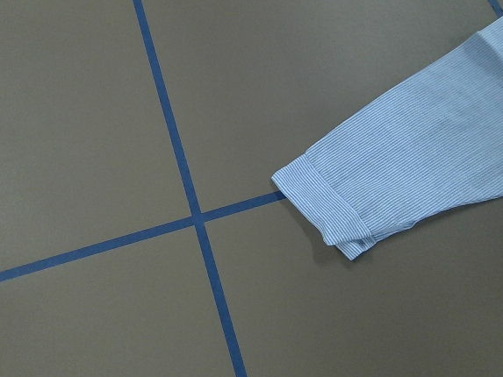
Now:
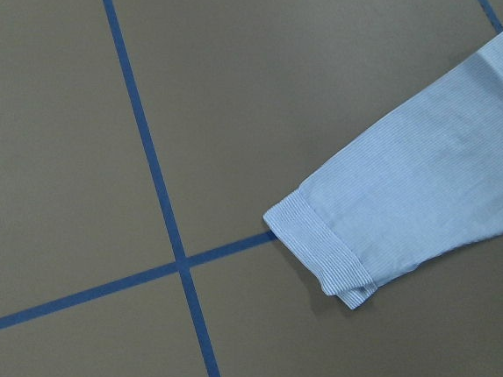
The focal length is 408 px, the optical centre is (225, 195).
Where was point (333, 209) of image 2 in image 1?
[337, 173]
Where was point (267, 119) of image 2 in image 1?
[278, 92]
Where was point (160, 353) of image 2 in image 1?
[175, 297]
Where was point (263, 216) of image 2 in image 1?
[272, 177]
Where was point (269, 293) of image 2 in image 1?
[276, 246]
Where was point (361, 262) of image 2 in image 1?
[360, 217]
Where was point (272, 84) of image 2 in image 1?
[284, 61]
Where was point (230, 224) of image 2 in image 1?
[242, 185]
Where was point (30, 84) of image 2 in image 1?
[66, 60]
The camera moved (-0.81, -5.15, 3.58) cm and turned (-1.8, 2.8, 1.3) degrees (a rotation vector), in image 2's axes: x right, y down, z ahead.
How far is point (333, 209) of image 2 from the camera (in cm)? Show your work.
Match in image 1: (337, 173)
Lens distortion: small
With the camera's turn undone = (337, 173) rotated by (1.8, -2.8, -1.3) degrees = (315, 158)
Disparity in y = 158 - 209 = -51 px
Pixels from centre = 158 - 195 = -37 px
Depth = (focal length * move down - pixels from centre * move ahead) / disparity = (408 * (-5.15) - (-37) * 3.58) / (-51) = (-2101.2 - (-132.46)) / (-51) = -1968.74 / (-51) = 38.6 cm
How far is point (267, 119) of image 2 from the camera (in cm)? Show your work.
Match in image 1: (278, 92)
Lens distortion: small
With the camera's turn undone = (278, 92) rotated by (1.8, -2.8, -1.3) degrees = (256, 78)
Disparity in y = 78 - 119 = -41 px
Pixels from centre = 78 - 195 = -117 px
Depth = (focal length * move down - pixels from centre * move ahead) / disparity = (408 * (-5.15) - (-117) * 3.58) / (-41) = (-2101.2 - (-418.86)) / (-41) = -1682.34 / (-41) = 41.0 cm
